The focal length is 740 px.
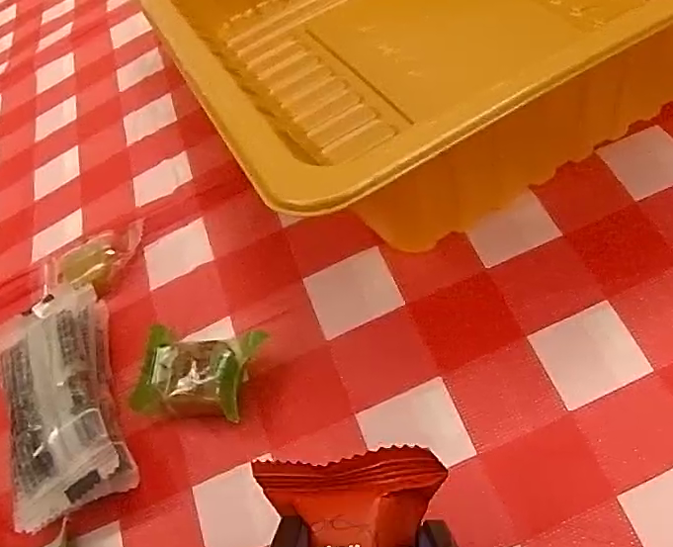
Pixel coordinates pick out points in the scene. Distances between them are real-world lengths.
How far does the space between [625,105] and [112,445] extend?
197 millimetres

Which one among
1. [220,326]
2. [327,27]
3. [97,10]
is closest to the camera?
[220,326]

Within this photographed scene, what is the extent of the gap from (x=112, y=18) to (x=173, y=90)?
0.128m

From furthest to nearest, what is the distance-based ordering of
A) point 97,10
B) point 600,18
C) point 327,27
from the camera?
point 97,10, point 327,27, point 600,18

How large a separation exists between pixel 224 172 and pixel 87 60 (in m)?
0.190

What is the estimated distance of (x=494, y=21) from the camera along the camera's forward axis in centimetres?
31.6

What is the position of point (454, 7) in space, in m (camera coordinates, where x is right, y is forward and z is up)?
(0.054, 0.333, 0.128)

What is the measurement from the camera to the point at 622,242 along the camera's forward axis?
0.222 metres

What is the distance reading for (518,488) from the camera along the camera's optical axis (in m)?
0.184

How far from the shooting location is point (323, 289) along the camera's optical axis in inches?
9.74

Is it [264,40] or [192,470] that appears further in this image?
[264,40]

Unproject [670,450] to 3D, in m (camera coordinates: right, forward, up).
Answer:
(0.088, 0.176, -0.045)

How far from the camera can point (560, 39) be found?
29.4cm

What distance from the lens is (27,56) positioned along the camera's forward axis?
47.1 cm

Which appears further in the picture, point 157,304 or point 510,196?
point 157,304

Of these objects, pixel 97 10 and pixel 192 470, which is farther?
pixel 97 10

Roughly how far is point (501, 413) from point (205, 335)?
107 millimetres

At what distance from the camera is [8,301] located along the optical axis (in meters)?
0.300

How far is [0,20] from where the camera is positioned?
548 millimetres

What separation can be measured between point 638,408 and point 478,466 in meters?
0.047

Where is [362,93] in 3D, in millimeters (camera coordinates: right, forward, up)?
(11, 309, 77)

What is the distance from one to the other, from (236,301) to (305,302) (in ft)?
0.087

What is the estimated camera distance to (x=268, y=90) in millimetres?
331
